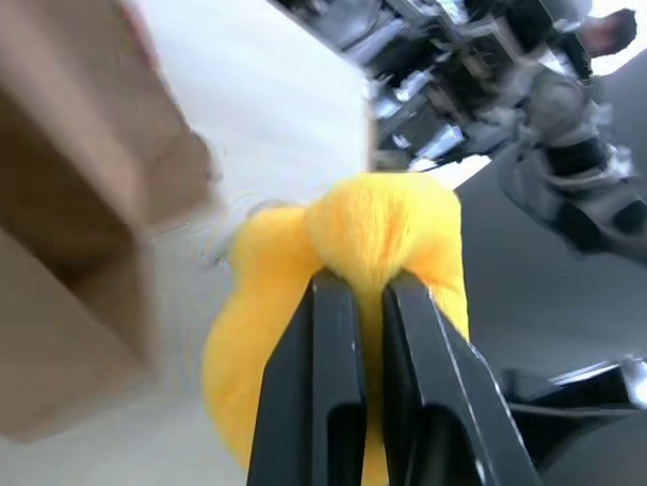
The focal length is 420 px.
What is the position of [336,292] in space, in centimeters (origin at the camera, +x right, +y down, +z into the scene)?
(0.2, 0.9, 7.6)

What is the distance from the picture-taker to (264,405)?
2.42 inches

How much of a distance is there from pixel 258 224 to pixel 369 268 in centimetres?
4.1

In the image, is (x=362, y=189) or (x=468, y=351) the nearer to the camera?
(x=468, y=351)

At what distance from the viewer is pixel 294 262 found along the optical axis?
103 mm

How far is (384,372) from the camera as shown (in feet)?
0.25

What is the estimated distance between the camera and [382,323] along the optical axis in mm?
79

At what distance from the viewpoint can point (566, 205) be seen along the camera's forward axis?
40.9 centimetres

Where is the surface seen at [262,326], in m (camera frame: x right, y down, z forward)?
(-0.015, 0.021, 0.104)

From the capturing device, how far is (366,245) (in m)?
0.09

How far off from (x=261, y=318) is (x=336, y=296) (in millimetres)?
37

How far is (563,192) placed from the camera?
405mm

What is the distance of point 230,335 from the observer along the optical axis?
0.11m

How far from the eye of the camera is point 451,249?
103mm

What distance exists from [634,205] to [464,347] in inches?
15.38

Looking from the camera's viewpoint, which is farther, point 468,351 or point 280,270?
point 280,270

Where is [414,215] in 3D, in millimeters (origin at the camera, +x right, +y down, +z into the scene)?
(20, -6, 92)

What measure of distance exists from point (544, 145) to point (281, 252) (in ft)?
1.23

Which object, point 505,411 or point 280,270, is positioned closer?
point 505,411

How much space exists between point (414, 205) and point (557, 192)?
0.38 m

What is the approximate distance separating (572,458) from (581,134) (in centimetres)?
26.7
